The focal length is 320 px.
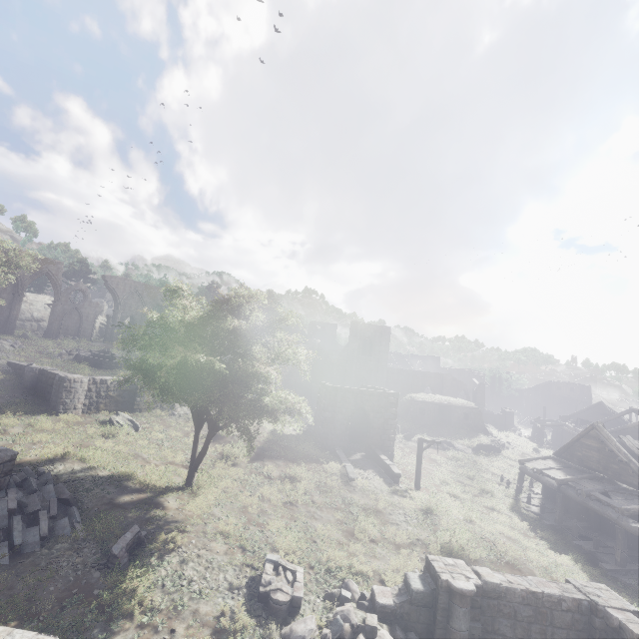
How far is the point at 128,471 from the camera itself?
1505 centimetres

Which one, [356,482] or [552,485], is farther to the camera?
[552,485]

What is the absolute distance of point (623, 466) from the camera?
1859cm

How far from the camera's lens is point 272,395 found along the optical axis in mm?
12859

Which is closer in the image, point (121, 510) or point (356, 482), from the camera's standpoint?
point (121, 510)

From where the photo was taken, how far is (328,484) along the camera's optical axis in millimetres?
17891

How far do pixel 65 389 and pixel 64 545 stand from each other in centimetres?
1269

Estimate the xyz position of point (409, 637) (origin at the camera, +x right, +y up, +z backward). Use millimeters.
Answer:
(2612, -9191, -9234)

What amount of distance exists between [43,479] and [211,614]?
8.15m

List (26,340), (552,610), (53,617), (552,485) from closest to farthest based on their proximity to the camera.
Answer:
(53,617)
(552,610)
(552,485)
(26,340)

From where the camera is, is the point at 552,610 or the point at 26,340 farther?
the point at 26,340

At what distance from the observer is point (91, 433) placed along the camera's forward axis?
1827 centimetres

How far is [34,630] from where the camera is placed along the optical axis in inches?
294

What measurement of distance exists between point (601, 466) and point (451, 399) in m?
20.0

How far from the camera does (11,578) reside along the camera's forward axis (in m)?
8.66

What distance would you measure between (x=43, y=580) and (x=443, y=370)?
74.9 metres

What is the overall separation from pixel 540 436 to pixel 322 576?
1609 inches

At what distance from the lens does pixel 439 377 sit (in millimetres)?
47625

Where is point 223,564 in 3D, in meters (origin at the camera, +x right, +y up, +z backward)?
(-3.22, -8.19, -10.68)

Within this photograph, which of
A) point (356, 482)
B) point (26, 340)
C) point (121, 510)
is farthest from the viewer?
point (26, 340)

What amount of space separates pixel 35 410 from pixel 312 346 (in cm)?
3080

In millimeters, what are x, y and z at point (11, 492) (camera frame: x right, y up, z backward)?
(-10183, -5727, -10562)

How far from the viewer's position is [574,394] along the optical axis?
70750 mm
